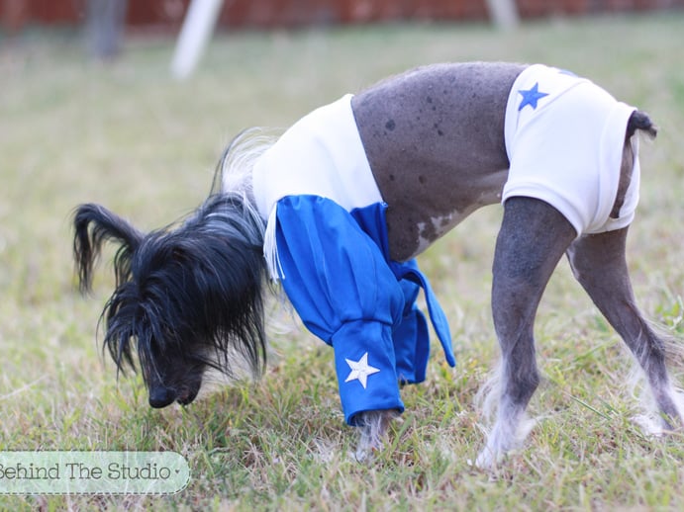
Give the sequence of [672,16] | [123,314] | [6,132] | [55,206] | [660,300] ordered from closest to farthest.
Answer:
[123,314], [660,300], [55,206], [6,132], [672,16]

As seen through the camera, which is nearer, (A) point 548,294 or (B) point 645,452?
(B) point 645,452

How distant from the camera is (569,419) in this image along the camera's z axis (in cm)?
230

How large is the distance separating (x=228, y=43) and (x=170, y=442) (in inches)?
451

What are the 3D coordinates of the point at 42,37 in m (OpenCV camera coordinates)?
(-5.67, -4.14, 14.56)

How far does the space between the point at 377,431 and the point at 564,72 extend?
1.13m

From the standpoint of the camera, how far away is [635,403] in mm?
2353

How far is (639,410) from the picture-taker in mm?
2310

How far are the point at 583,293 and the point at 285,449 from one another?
5.49 feet

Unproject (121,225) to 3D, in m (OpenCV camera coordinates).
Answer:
(-0.73, -0.10, 2.53)

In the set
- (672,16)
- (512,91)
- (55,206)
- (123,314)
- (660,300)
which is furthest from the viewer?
(672,16)

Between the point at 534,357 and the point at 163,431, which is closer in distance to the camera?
the point at 534,357

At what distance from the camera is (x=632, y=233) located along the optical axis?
3968mm

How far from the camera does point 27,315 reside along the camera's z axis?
3843 mm

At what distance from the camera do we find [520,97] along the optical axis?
201 cm

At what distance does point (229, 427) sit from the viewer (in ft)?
8.22

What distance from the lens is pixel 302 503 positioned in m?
2.02

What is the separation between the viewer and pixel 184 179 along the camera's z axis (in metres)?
5.85

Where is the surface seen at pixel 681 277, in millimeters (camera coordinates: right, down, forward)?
(1412, 88, 3193)

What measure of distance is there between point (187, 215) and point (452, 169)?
92 centimetres

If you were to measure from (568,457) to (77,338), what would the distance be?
7.71 ft

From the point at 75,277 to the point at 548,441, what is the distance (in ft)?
9.13

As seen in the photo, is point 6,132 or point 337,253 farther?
point 6,132
